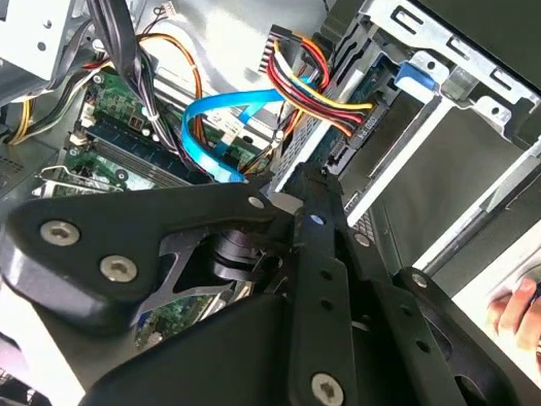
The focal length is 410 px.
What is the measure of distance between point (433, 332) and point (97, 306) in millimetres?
82

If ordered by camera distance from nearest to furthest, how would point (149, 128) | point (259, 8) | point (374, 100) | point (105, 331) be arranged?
point (105, 331) < point (374, 100) < point (259, 8) < point (149, 128)

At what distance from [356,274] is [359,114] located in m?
0.092

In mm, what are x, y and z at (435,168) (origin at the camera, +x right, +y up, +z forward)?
(113, 24, 277)

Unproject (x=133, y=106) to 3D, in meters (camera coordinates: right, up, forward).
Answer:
(-0.109, 0.077, 0.333)

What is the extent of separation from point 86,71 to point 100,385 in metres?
0.305

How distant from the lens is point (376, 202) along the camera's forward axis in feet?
1.109

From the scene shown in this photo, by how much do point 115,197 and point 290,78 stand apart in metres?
0.118

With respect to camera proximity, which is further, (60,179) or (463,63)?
(60,179)

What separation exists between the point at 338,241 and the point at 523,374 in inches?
2.29

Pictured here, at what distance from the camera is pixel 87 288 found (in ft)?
0.215

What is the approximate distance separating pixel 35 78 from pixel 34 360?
0.700ft

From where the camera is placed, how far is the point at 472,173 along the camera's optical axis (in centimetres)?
23.1

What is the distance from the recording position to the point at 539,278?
39.5 cm

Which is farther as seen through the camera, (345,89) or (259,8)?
(259,8)

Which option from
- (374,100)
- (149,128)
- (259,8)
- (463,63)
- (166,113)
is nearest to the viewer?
(463,63)

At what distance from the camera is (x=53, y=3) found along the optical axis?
0.163 m

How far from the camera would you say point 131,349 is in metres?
0.070

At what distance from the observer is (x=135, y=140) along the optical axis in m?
0.334

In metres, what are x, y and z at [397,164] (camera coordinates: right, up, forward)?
(0.060, 0.018, 0.192)

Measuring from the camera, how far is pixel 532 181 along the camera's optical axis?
170 millimetres

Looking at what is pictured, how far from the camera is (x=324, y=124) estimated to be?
0.632 feet

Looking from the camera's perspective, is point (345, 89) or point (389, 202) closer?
point (345, 89)
